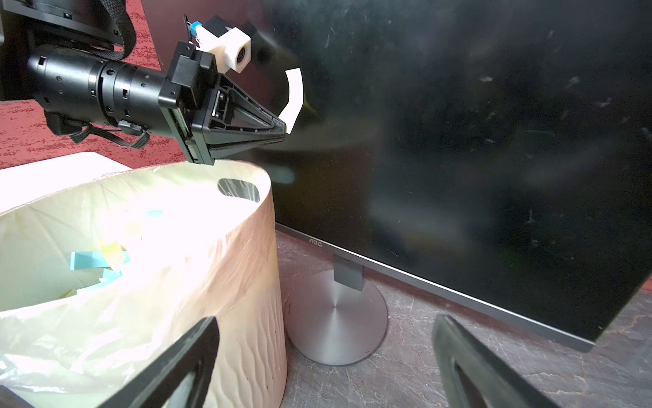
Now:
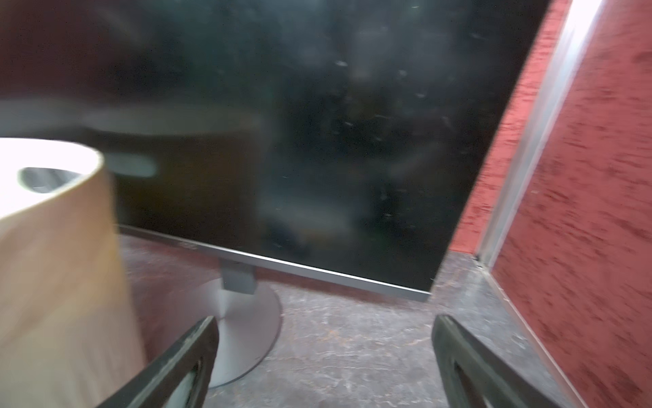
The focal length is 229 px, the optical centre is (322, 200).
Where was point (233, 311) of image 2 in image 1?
[344, 303]
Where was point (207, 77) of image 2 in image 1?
[346, 104]
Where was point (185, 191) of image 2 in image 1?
[318, 198]
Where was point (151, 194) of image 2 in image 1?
[292, 199]
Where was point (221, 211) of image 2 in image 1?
[346, 217]
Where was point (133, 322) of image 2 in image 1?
[280, 298]
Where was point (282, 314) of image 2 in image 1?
[389, 316]
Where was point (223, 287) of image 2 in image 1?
[335, 279]
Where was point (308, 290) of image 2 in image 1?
[414, 297]
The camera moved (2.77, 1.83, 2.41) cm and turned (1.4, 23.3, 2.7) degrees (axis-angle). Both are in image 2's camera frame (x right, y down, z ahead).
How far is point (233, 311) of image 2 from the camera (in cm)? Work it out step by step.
Match in image 1: (344, 303)
Lens distortion: small, but non-square pixels can throw off triangulation
Estimated depth ≈ 40.3 cm
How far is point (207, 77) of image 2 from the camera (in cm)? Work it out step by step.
Match in image 1: (346, 104)
Lens distortion: small, but non-square pixels can throw off triangulation
Estimated depth ≈ 21.0 cm
